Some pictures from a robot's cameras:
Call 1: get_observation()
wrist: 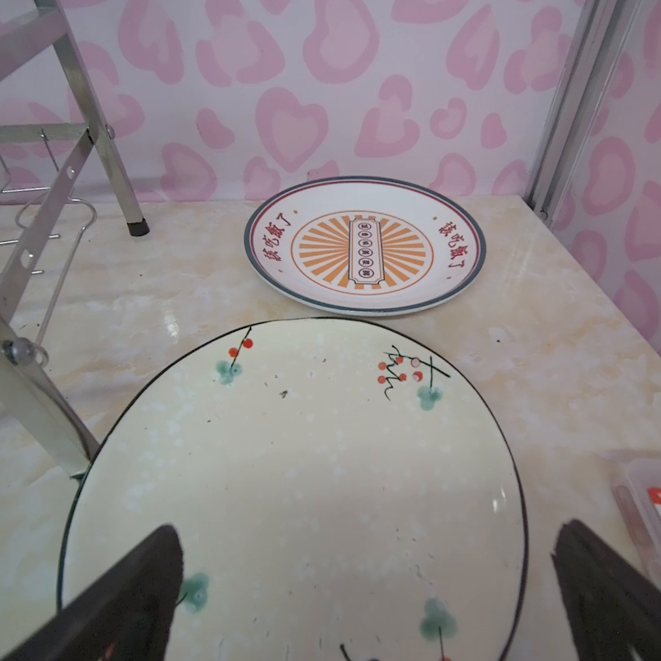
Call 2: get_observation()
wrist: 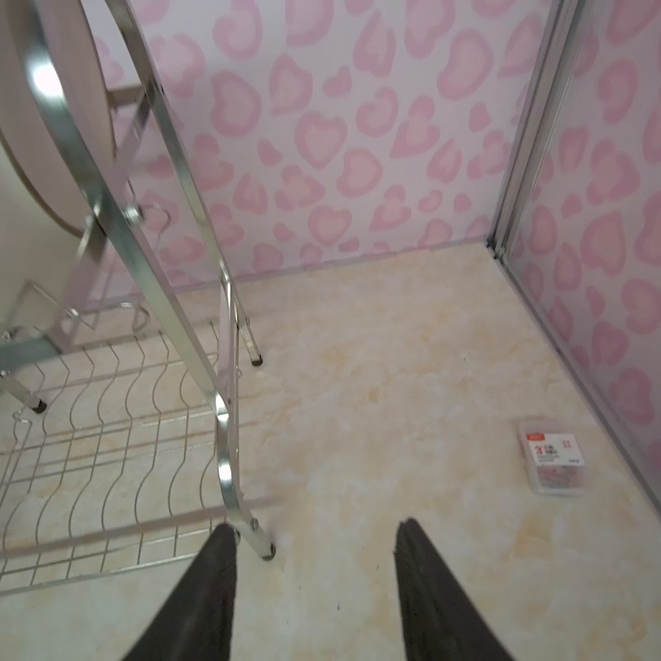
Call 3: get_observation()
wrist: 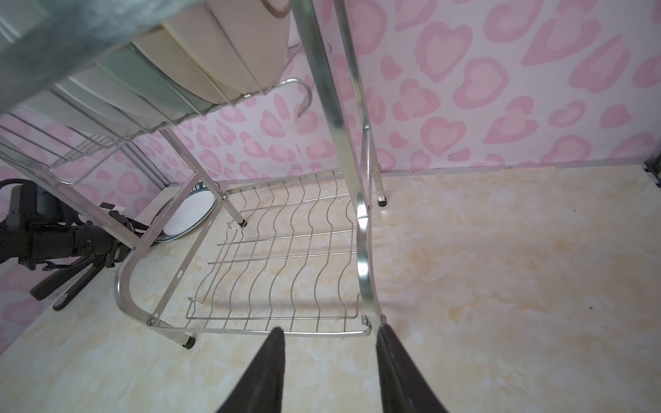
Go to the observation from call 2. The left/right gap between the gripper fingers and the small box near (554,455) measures 25 cm to the right.
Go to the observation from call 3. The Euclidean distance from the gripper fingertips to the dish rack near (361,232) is 12 cm.
